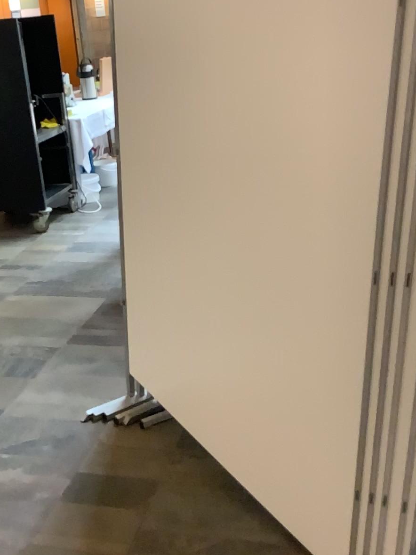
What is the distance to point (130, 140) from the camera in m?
2.49

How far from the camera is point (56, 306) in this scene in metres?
4.04

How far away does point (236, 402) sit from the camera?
2324mm

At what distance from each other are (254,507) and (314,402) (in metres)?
0.55

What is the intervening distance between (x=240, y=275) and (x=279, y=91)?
22.1 inches

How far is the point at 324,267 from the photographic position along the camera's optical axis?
1.82 m

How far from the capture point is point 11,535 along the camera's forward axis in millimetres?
2329

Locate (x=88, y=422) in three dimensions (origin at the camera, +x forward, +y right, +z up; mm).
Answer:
(2891, -457, -554)

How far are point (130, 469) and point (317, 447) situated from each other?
0.83 m

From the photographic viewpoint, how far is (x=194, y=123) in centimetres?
213

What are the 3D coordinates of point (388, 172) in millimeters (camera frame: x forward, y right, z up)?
(1589, 380, 222)

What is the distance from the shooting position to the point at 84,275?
448 cm

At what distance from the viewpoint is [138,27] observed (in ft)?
7.36

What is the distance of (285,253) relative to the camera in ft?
6.34

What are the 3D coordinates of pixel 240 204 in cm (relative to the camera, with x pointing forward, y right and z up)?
(204, 9, 20)

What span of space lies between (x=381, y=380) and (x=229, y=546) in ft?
2.53
